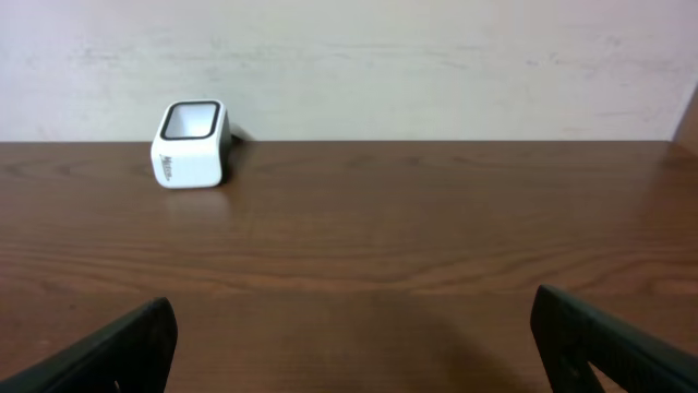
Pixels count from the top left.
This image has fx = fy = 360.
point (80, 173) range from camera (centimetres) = 52.2
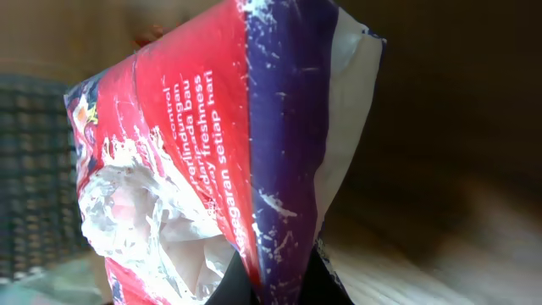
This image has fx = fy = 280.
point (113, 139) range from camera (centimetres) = 11.8
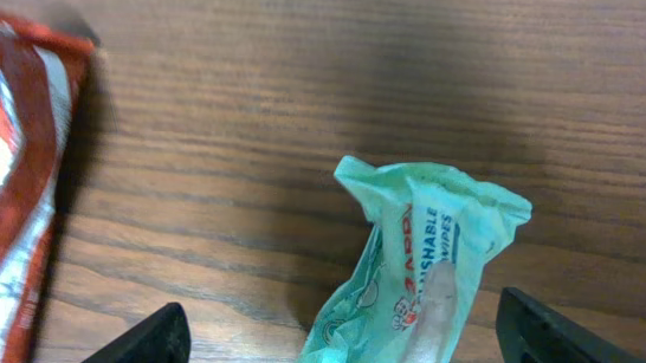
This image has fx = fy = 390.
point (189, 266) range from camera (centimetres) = 16.4
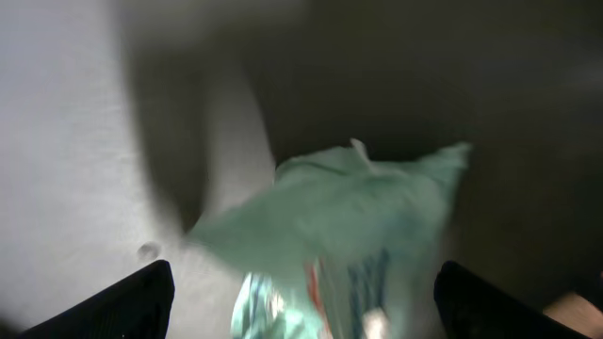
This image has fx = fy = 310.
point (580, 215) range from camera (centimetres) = 11.6
